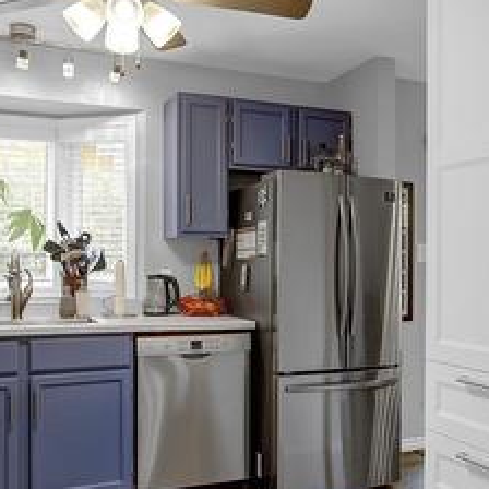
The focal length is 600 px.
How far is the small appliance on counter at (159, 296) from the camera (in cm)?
376.4
